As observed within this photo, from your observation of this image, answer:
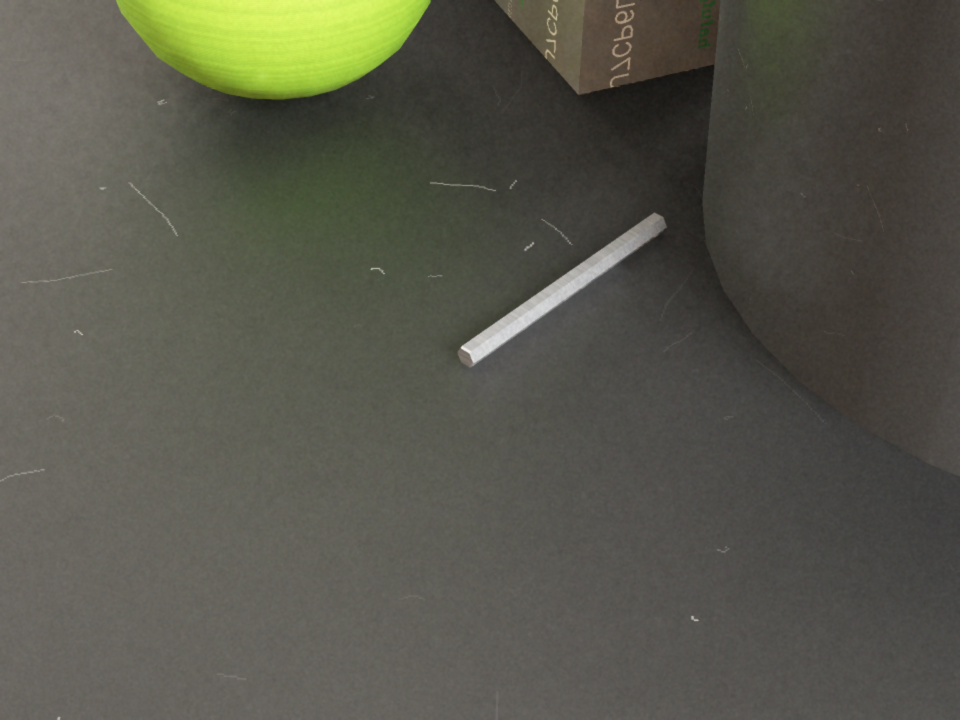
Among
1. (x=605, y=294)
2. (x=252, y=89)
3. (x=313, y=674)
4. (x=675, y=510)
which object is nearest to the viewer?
(x=313, y=674)

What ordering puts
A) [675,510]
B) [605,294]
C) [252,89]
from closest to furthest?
[675,510]
[605,294]
[252,89]

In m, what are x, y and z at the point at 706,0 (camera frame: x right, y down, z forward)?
(0.057, -0.091, 0.480)

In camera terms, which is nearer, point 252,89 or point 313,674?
point 313,674

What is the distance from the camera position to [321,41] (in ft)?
1.45

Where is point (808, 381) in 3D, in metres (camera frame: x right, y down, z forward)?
(0.069, 0.004, 0.396)

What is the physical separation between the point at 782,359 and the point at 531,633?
9.5 centimetres

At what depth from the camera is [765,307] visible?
402mm

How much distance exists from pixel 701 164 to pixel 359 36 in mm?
88

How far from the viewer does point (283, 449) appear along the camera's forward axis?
1.244 feet

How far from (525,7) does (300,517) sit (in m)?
0.19

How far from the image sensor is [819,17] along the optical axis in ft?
1.15

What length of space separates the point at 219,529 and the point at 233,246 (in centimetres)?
9.0

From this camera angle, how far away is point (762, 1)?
1.218 feet

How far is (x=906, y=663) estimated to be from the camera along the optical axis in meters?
0.34

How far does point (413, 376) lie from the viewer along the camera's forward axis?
39.7cm

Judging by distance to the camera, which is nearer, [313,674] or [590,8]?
[313,674]

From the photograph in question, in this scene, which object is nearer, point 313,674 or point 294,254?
point 313,674

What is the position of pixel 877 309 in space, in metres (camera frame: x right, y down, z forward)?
(0.078, -0.010, 0.369)

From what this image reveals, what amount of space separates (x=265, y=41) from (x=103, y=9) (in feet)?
0.30

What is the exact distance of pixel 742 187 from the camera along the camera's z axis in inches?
15.75

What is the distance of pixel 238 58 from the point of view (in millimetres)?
442
